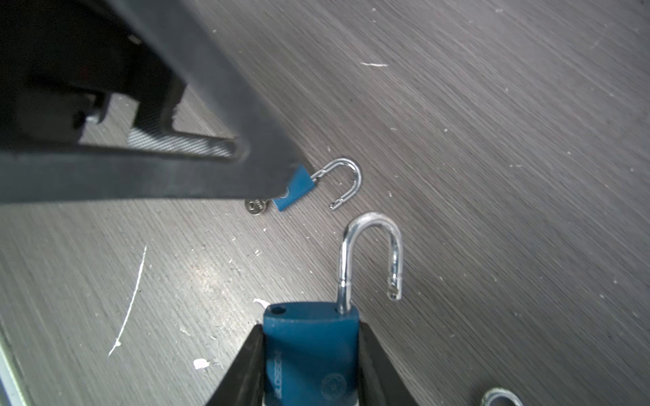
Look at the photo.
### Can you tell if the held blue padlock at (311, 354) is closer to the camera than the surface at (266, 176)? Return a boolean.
false

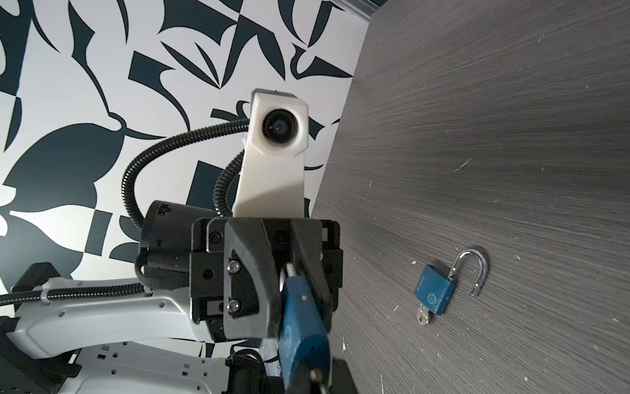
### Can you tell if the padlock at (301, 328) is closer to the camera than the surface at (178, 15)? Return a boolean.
true

